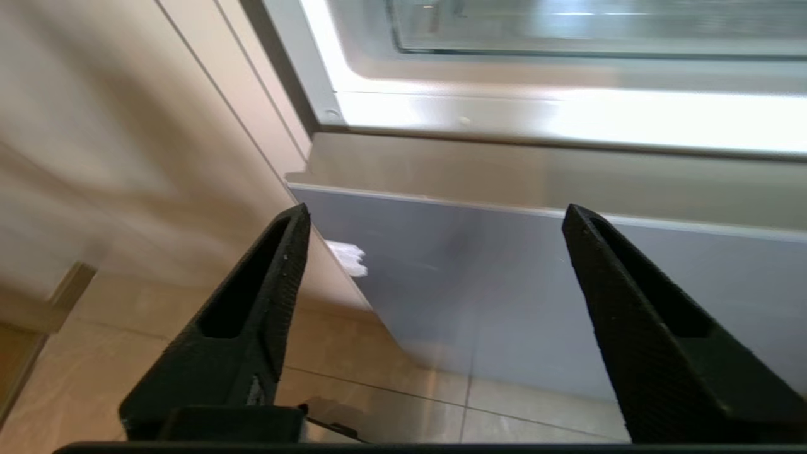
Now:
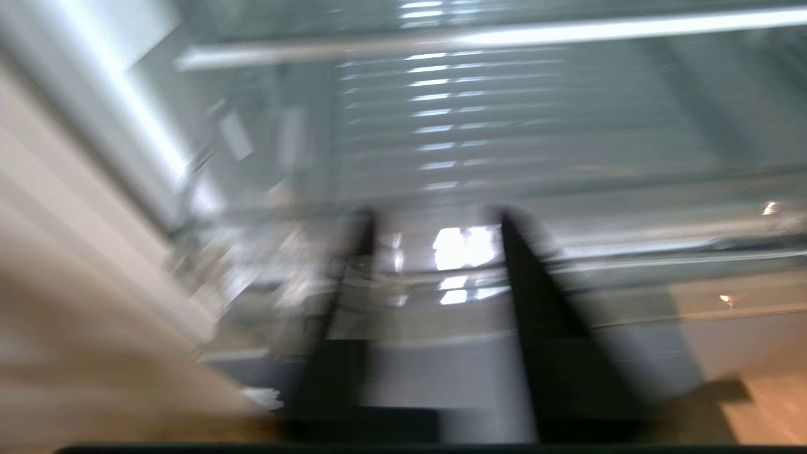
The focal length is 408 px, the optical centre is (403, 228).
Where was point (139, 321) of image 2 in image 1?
[240, 160]
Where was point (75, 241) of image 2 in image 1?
[186, 46]
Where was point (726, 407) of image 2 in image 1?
out of view
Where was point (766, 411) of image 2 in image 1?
out of view
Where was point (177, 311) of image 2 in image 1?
[273, 155]
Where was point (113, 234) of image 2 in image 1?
[219, 42]
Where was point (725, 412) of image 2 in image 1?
out of view
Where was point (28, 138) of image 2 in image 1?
out of view
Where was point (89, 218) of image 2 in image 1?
[198, 17]
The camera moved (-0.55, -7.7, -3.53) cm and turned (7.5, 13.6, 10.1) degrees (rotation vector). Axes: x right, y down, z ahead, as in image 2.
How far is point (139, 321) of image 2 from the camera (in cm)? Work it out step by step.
In image 1: (240, 160)
Lens distortion: small
Without the rotation = (240, 160) rotated by (-7.5, -13.6, -10.1) degrees = (110, 251)
Disparity in y = 251 - 321 = -70 px
Pixels from centre = 251 - 228 = 23 px
Depth = (focal length · move down - pixels from centre · move ahead) / disparity = (408 · (-7.7) - 23 · (-3.53)) / (-70) = (-3141.6 - (-81.19)) / (-70) = -3060.41 / (-70) = 43.7 cm
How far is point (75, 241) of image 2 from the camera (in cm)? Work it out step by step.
In image 1: (186, 46)
Lens distortion: small
Without the rotation = (186, 46) rotated by (-7.5, -13.6, -10.1) degrees = (26, 134)
Disparity in y = 134 - 241 = -107 px
Pixels from centre = 134 - 228 = -94 px
Depth = (focal length · move down - pixels from centre · move ahead) / disparity = (408 · (-7.7) - (-94) · (-3.53)) / (-107) = (-3141.6 - 331.82) / (-107) = -3473.42 / (-107) = 32.5 cm
